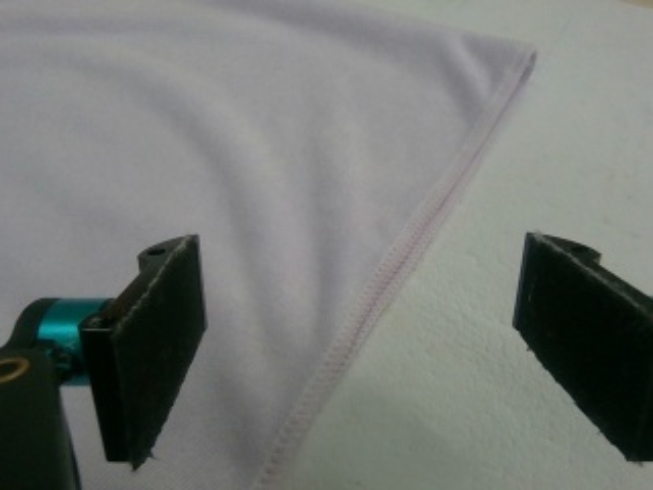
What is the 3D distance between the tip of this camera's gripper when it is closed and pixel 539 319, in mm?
44

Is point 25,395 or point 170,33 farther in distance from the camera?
point 170,33

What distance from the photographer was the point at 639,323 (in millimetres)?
69

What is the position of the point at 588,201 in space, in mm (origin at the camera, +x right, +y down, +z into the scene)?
(118, -20, 202)

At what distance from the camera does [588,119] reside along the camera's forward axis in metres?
0.24

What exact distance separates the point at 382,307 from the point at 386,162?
81 mm

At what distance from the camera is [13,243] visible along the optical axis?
180mm

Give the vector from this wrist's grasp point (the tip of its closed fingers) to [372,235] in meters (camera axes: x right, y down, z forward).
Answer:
(0.013, -0.010, 0.074)

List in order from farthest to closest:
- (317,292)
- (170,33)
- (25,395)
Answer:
1. (170,33)
2. (317,292)
3. (25,395)

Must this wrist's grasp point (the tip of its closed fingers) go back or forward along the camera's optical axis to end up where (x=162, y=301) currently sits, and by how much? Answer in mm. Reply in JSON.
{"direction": "back", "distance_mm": 28}

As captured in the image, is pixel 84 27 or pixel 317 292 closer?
pixel 317 292

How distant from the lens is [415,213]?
0.638ft

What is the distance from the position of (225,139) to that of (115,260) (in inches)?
3.31

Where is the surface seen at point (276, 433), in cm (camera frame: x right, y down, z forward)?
(-1.5, 5.8, 13.6)

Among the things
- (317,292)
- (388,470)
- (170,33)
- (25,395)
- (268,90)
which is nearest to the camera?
(25,395)

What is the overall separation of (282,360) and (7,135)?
19.4 cm

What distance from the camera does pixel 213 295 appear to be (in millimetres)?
167

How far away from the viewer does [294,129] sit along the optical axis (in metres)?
0.23

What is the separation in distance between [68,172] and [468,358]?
0.20 m

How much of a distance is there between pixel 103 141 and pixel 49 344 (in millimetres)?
179

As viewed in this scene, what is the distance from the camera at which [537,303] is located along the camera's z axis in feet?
0.31

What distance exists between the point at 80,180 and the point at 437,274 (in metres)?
0.17

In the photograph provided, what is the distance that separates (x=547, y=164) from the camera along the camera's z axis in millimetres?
216

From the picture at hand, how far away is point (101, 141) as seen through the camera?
0.22 metres

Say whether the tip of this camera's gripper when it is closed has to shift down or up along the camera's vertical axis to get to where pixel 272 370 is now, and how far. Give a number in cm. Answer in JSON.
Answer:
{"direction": "down", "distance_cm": 3.6}

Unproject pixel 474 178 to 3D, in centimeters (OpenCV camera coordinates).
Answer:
(6.9, -3.1, 20.9)

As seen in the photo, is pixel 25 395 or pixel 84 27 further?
pixel 84 27
